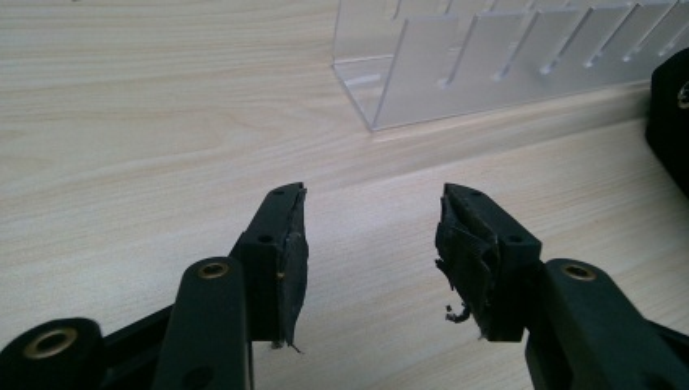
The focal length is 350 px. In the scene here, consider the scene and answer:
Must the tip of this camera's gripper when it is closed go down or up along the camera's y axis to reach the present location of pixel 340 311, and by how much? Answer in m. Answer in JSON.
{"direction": "down", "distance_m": 0.040}

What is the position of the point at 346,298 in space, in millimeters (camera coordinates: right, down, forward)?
(1, 43, 148)

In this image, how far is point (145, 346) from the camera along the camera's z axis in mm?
65

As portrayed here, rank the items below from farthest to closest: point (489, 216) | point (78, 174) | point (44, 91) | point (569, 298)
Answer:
point (44, 91) > point (78, 174) > point (489, 216) > point (569, 298)

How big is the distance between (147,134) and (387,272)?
0.139m

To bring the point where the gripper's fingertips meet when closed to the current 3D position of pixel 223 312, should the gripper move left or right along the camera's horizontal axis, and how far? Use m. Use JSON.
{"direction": "left", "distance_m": 0.030}

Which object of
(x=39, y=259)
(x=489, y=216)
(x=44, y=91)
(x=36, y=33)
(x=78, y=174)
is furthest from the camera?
(x=36, y=33)

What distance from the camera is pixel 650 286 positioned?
17.5 cm

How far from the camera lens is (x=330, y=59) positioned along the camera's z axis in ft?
0.782

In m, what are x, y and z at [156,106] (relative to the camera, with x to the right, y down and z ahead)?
(-0.102, -0.048, 0.191)

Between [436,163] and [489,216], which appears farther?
[436,163]

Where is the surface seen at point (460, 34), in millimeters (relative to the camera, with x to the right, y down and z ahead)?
(54, -75, 165)

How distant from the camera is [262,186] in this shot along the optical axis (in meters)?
0.173

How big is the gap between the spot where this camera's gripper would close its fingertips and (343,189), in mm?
67

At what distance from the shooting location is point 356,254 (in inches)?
6.30

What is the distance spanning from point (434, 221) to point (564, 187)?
0.090 m

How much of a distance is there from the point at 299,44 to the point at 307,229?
14.4cm

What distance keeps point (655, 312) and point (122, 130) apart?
276 millimetres

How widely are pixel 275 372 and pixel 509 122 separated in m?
0.202

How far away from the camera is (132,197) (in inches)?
6.23

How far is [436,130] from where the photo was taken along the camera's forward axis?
0.704 ft

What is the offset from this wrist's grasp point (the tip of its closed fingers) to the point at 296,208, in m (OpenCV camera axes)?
(-0.022, -0.004, -0.019)

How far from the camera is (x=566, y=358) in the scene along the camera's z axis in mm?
62

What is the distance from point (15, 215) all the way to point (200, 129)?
0.278 ft

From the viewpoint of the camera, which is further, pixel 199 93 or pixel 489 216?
pixel 199 93

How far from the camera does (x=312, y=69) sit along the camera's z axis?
22.9cm

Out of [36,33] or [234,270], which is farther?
[36,33]
